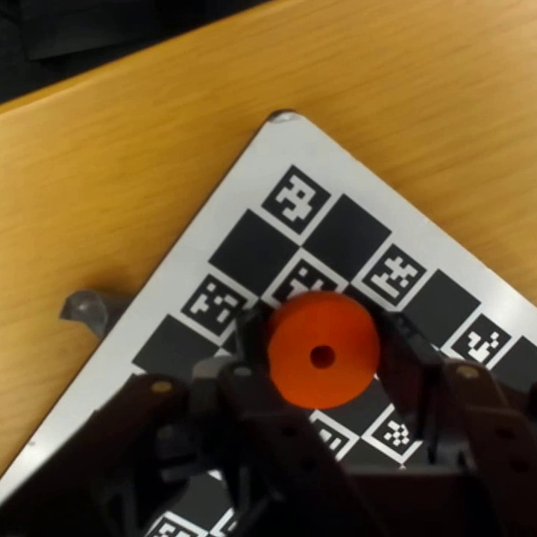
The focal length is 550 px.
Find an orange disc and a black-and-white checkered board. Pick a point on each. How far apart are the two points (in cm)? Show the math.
Orange disc: pixel (322, 341), depth ≈ 15.4 cm
Black-and-white checkered board: pixel (302, 226), depth ≈ 16.1 cm
Offset across the image ≈ 3.3 cm
Depth offset = 16.1 - 15.4 = 0.7 cm
Straight-line distance = √(offset across the image² + depth offset²) = √(3.3² + 0.7²) = 3.4 cm
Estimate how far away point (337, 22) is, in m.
0.16
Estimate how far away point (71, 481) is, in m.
0.09
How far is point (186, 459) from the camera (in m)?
0.12
